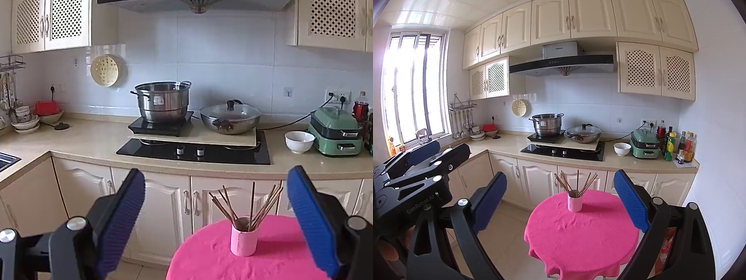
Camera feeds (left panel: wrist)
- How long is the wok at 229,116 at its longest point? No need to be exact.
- about 0.3 m
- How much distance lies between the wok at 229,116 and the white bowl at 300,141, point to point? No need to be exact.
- about 0.4 m
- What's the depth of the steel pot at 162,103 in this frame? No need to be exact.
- about 1.3 m
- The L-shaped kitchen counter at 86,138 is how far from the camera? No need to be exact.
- about 1.4 m
